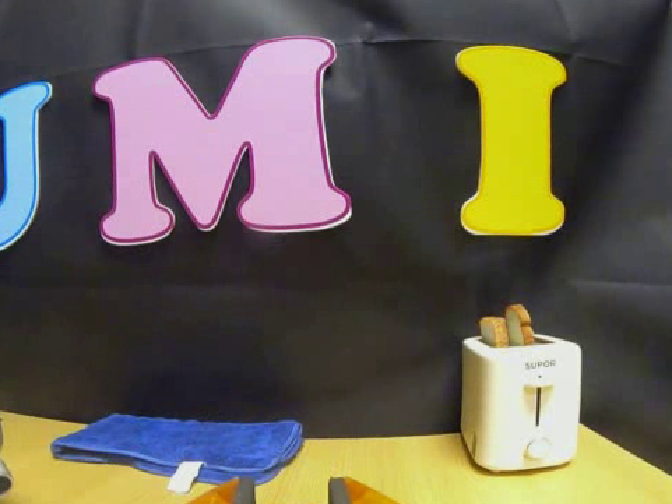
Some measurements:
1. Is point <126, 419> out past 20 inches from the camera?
yes
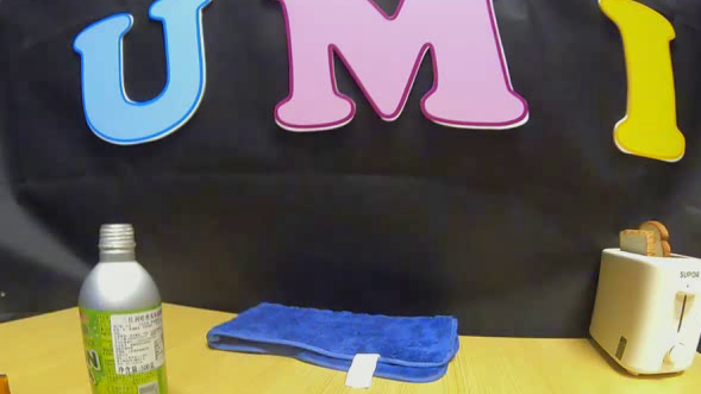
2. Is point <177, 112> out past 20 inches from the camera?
yes
